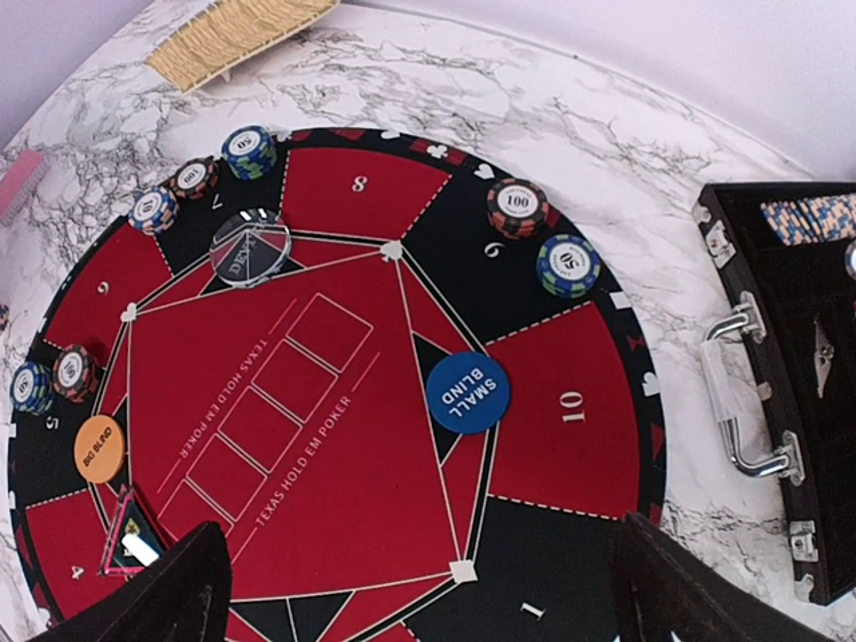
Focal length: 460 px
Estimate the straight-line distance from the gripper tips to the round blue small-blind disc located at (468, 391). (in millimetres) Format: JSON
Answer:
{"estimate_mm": 171}
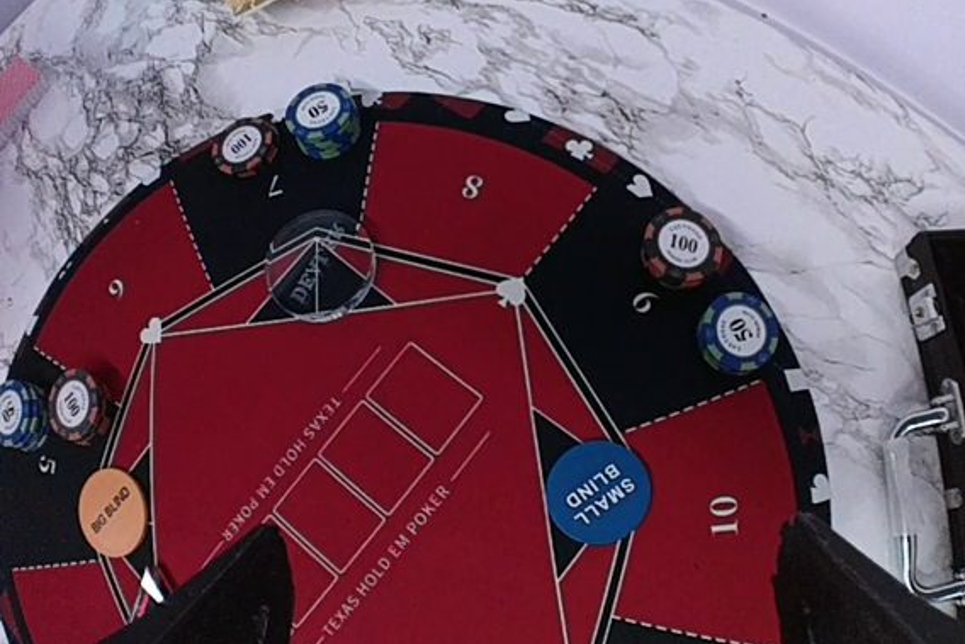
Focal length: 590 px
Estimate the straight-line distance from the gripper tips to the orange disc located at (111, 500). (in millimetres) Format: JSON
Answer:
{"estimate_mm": 276}
